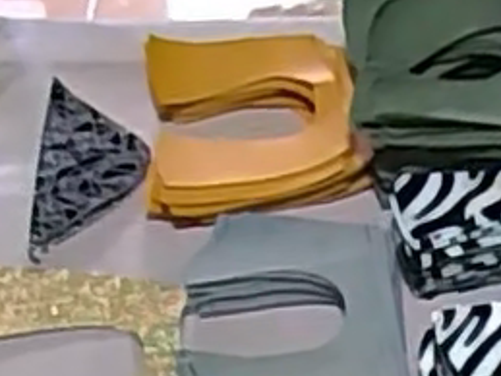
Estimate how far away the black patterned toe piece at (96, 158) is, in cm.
80.8
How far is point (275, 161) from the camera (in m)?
0.803
